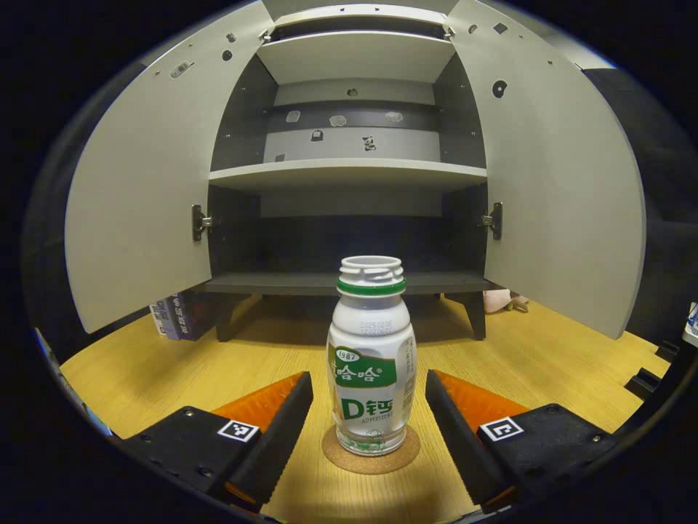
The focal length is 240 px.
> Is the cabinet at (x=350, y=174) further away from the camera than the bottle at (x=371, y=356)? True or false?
true
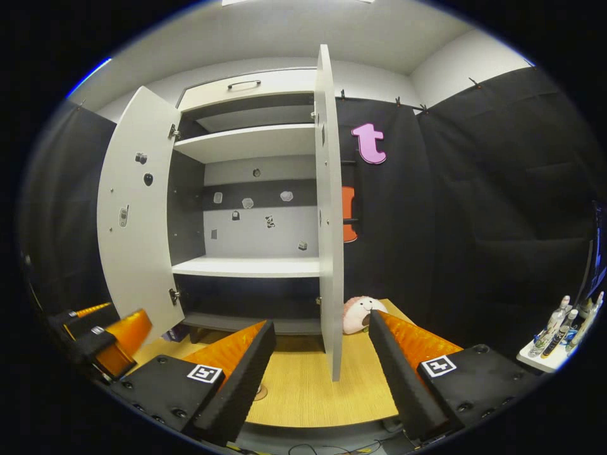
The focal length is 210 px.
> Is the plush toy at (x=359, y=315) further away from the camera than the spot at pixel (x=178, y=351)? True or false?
true
